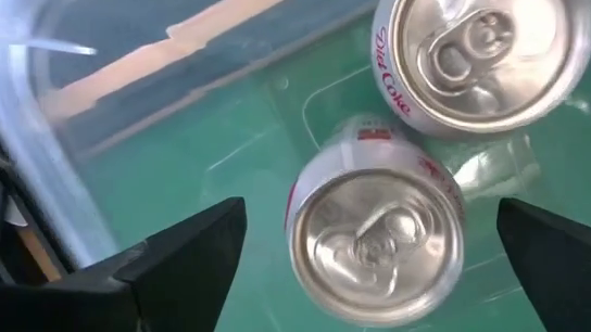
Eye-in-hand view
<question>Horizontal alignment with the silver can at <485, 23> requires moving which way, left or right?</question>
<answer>Right</answer>
